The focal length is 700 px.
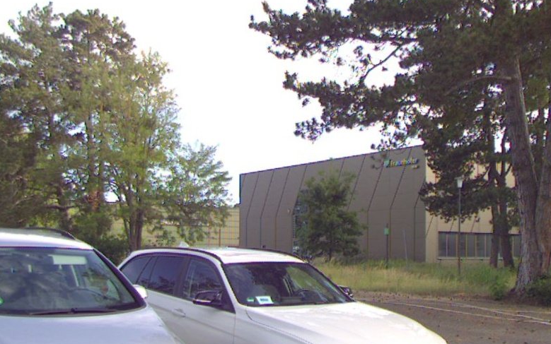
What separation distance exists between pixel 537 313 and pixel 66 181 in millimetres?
37969

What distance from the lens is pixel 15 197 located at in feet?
155

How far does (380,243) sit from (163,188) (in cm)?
2500

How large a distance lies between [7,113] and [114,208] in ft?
59.2

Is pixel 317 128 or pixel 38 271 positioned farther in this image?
pixel 317 128

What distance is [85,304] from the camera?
489 centimetres

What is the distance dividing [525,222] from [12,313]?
1662 cm

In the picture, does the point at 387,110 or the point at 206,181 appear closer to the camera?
the point at 387,110

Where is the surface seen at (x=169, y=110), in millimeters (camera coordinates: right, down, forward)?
(-6661, -3648, 43492)

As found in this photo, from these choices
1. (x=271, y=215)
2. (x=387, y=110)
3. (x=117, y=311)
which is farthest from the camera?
(x=271, y=215)

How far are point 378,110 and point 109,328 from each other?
11366mm

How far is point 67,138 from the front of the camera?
4763 centimetres

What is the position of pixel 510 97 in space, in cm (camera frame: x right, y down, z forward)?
(622, -186, 1929)

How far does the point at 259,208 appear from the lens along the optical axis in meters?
76.4

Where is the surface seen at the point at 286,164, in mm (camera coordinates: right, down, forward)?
(993, -630, 72743)

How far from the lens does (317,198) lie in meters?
49.1

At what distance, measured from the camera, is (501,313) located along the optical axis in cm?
1472

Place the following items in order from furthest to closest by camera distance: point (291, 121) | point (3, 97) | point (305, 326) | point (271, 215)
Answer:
point (271, 215) → point (3, 97) → point (291, 121) → point (305, 326)

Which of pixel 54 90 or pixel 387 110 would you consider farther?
pixel 54 90

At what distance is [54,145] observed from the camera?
41637mm

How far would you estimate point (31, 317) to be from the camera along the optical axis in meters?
4.57

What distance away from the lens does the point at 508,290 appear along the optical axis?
18.9 m

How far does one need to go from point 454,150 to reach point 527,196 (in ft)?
83.5
